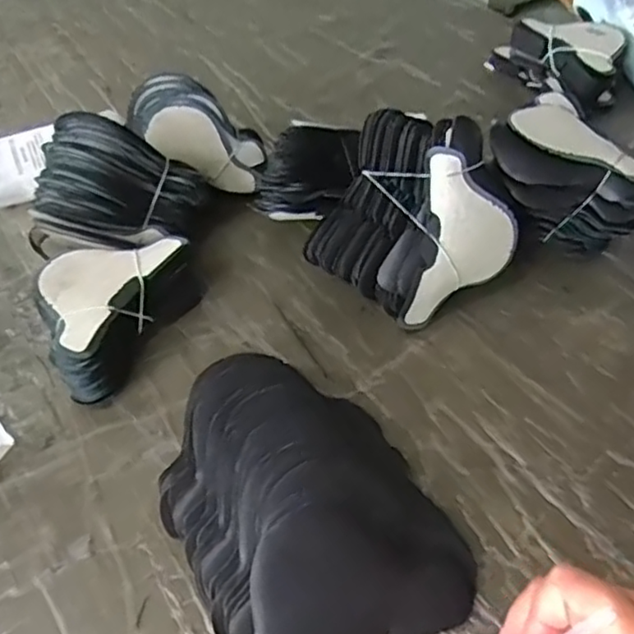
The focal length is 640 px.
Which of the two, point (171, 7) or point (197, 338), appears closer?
point (197, 338)

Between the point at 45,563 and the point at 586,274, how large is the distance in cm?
45.9

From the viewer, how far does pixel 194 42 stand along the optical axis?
0.835 metres

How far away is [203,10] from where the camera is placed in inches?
36.53

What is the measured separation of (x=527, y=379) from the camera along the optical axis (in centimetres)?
46.7

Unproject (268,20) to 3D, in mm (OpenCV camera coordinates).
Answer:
(-69, -420, 904)

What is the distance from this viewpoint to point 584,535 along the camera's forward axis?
0.386 metres

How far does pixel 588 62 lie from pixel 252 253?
409 millimetres

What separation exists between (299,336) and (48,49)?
610 mm

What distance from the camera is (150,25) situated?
888mm

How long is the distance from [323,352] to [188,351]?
10.6cm

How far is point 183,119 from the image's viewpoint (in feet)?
1.855

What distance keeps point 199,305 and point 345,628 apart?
0.928 ft

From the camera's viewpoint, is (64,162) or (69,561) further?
(64,162)

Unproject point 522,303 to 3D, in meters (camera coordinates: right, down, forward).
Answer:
(0.168, -0.011, 0.523)

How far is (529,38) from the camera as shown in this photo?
2.344 ft

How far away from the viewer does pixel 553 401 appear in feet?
1.487

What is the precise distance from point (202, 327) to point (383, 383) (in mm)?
154

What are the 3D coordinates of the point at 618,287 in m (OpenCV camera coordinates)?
(0.247, -0.025, 0.524)

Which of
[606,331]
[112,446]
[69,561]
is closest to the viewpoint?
[69,561]

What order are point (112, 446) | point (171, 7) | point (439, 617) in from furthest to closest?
point (171, 7) > point (112, 446) > point (439, 617)

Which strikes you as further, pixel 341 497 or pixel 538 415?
pixel 538 415

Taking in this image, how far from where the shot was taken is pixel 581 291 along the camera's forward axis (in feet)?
1.732
